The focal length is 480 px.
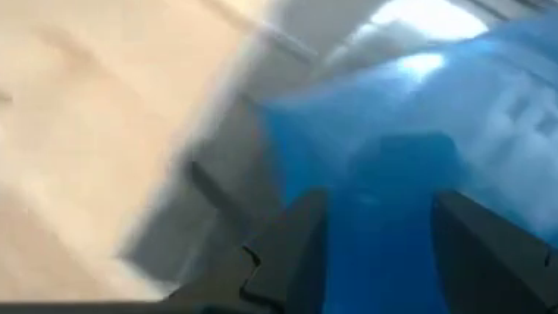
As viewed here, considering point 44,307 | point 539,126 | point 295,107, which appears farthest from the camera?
point 295,107

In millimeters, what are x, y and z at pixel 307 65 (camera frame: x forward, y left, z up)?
(151, -9, 29)

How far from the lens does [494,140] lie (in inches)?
5.08

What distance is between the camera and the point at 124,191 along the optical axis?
164 millimetres

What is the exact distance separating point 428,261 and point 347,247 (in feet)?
0.074

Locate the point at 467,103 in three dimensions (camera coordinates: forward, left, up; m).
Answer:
(0.132, -0.055, 0.015)

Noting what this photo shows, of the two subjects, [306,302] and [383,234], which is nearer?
[306,302]

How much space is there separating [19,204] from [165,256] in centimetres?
5.7

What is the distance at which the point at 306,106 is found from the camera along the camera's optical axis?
14.6cm

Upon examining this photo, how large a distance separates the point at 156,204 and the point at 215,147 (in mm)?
26

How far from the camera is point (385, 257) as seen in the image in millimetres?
133

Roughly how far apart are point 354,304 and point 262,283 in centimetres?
7.7

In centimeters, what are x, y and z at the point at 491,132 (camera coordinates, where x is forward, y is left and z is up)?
(12.9, -6.0, 0.7)

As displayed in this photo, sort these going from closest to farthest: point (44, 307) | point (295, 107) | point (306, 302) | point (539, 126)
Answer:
point (44, 307), point (306, 302), point (539, 126), point (295, 107)

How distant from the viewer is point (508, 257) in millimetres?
68

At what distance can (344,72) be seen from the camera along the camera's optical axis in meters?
0.147

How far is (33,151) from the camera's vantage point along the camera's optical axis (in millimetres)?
175

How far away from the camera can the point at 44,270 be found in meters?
0.168

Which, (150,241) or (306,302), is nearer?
(306,302)

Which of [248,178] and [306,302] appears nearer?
[306,302]

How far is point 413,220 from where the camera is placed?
0.432 ft

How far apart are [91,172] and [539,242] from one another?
0.141 m

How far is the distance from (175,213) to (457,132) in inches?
3.56
